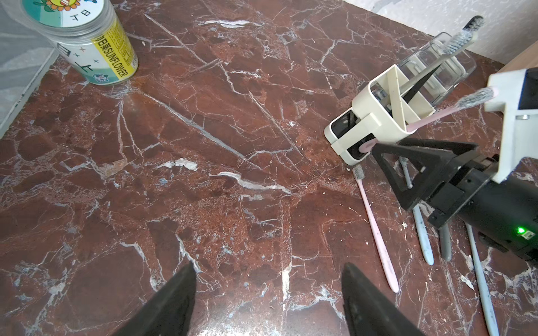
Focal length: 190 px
> The pink brush at (480, 97): lateral and vertical shift needed to align the TCP?
19.5cm right and 6.4cm up should do it.
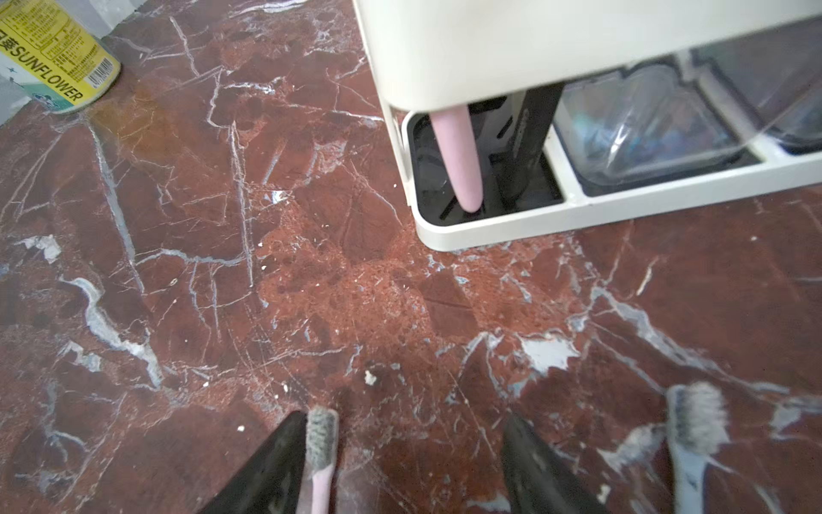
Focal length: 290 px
> The pink toothbrush at (449, 120): lateral and vertical shift needed to align the TCP?
1.4cm right and 8.4cm up should do it.
